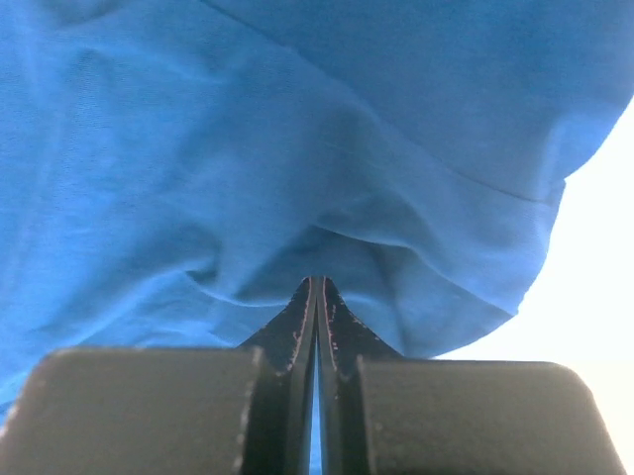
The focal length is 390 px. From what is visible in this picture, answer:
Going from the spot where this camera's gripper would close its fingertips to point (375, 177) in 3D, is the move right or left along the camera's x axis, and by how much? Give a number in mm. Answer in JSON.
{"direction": "right", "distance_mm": 24}

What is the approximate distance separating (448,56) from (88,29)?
138 millimetres

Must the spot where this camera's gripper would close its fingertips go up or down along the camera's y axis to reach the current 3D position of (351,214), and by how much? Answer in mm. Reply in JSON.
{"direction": "up", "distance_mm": 30}

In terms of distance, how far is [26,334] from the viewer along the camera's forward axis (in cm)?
24.5

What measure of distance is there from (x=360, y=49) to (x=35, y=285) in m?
0.219

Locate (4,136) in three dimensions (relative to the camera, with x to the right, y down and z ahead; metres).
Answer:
(-0.149, -0.051, 0.182)

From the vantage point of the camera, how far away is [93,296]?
0.707ft

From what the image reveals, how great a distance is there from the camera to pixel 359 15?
132 mm

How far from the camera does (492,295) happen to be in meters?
0.169

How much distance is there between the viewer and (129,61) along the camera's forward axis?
15.6 cm

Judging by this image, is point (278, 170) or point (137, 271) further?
point (137, 271)

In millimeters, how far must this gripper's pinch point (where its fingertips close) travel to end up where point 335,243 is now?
31

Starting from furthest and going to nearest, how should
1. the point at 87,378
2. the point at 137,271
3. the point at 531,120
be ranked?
the point at 137,271
the point at 531,120
the point at 87,378

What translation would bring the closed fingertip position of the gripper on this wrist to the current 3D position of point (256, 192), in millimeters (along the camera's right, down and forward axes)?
(-26, -40, 19)

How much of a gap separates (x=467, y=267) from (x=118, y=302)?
0.593ft

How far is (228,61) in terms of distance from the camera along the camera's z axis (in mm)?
150

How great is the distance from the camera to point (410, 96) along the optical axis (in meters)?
0.142

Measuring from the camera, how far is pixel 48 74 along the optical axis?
16.4 centimetres

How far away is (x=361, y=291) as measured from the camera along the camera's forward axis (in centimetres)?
17.4

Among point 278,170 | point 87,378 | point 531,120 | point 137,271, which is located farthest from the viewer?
point 137,271

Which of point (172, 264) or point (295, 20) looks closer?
point (295, 20)

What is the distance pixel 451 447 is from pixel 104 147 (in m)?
0.193

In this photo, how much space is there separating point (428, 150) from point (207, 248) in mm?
110

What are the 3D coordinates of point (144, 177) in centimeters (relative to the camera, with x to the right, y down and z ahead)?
(-8.2, -3.1, 18.1)

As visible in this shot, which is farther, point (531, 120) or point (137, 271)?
point (137, 271)

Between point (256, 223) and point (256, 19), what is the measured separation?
80 mm

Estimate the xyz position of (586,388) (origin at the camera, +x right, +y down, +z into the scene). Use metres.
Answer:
(0.023, 0.012, 0.033)
